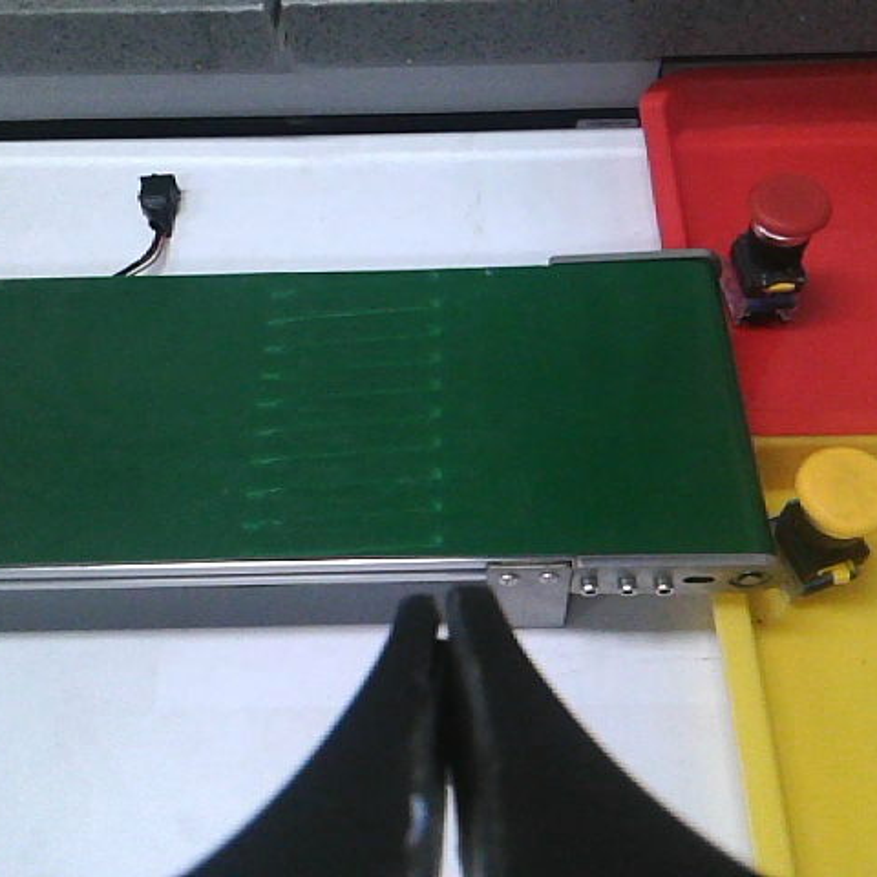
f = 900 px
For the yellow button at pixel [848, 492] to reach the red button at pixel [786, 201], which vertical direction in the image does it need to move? up
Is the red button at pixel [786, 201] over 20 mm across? Yes
